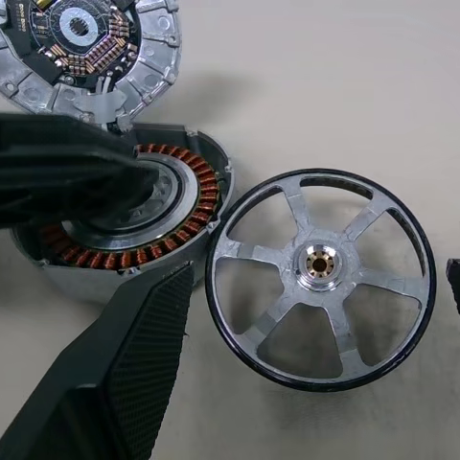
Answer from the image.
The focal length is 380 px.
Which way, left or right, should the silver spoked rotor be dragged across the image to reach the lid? left
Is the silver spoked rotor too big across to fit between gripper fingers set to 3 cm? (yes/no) Yes
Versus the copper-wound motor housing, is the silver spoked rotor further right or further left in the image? right
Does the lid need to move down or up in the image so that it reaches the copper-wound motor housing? down
